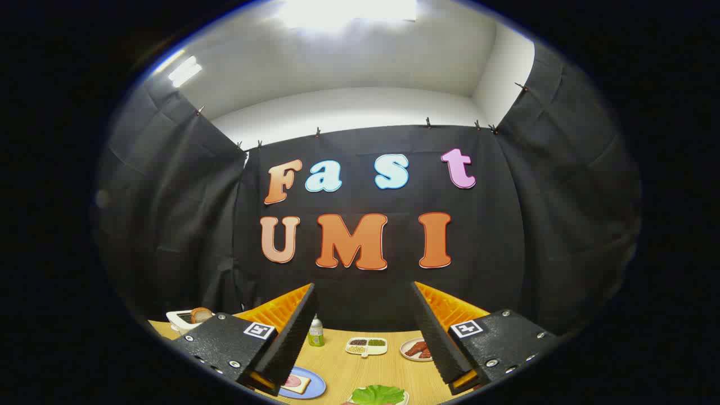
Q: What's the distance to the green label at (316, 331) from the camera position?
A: 50.4 centimetres.
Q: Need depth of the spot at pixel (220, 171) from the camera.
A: 106.0 centimetres.
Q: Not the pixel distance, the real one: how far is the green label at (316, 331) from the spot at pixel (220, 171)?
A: 137.1 centimetres.
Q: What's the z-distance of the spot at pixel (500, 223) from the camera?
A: 79.3 centimetres.
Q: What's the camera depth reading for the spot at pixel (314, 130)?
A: 158.7 centimetres.
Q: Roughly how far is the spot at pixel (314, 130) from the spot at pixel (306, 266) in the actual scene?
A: 141.5 centimetres.
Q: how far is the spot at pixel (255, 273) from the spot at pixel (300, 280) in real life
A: 36.7 centimetres.
